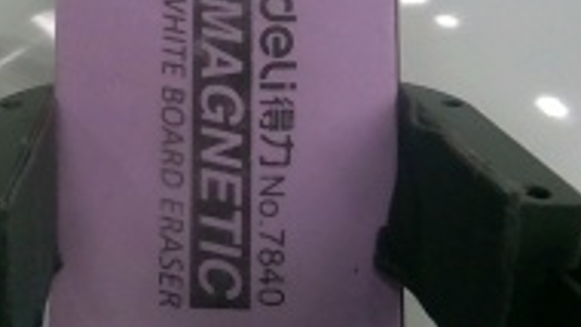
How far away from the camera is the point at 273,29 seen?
0.086 meters

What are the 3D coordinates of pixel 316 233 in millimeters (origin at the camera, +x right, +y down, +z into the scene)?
(3, 9, 90)

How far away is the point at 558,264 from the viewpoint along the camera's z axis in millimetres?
72

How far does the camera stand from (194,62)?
86 millimetres

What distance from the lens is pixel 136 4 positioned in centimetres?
8.4

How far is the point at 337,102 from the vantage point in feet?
0.291

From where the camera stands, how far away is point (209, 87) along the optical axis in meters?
0.086

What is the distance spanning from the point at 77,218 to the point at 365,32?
0.045 m

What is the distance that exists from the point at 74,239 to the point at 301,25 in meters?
0.041

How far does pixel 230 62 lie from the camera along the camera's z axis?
0.086 m

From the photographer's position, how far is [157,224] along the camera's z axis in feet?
0.285

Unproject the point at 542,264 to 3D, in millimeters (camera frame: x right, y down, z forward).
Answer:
(24, 10, 72)

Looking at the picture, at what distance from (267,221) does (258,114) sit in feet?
0.046

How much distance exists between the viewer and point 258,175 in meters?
0.088

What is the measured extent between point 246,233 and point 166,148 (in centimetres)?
1.5

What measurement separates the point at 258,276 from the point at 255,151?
1.6 centimetres

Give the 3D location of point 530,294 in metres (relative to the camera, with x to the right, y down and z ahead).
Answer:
(0.023, 0.013, 0.073)
